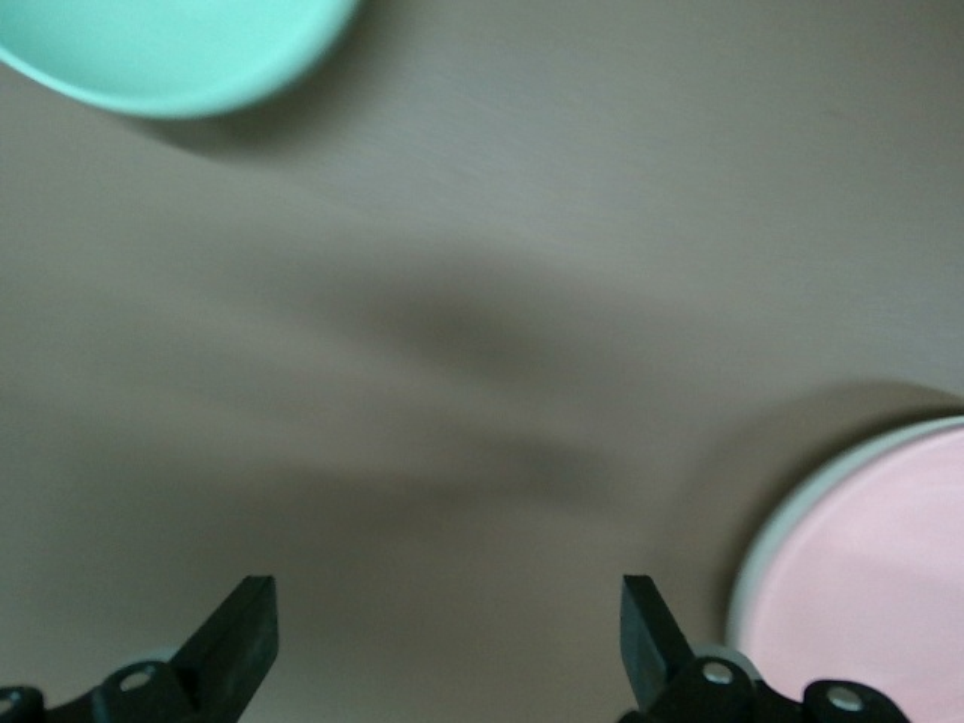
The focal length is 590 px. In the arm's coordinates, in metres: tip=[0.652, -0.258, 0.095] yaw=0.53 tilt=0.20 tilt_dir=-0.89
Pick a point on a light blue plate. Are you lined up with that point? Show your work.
Light blue plate: pixel (155, 59)
Going straight down, the gripper lands at: (456, 445)
Gap right in the image ≈ -0.098 m
Gap up in the image ≈ 0.154 m
Image right, in the arm's axes = (cos(yaw), sin(yaw)) = (cos(0.53), sin(0.53)) = (0.863, 0.506)
Image up, in the arm's axes = (-sin(yaw), cos(yaw)) = (-0.506, 0.863)
Move = gap right × image right + gap up × image up = -0.098 × (0.863, 0.506) + 0.154 × (-0.506, 0.863) = (-0.162, 0.083) m
Target = tip + move = (0.652, -0.258) + (-0.162, 0.083) = (0.490, -0.175) m
Length of the move = √((-0.162)² + 0.083²) = 0.182 m
Lined up (within 0.02 m)? 0.182 ≥ 0.02, so no
